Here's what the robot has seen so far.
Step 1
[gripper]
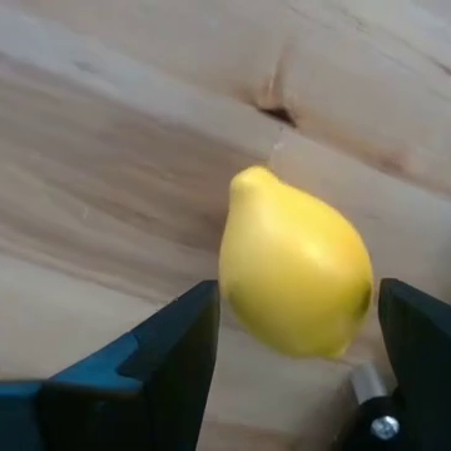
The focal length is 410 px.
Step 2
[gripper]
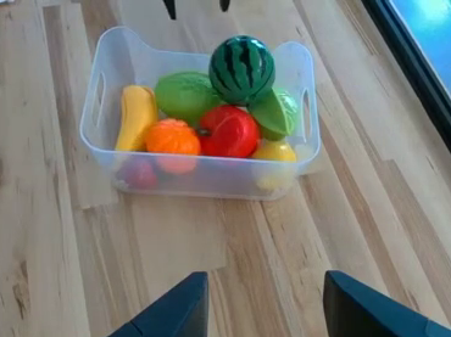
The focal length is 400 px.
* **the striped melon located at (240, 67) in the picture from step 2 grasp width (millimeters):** 61
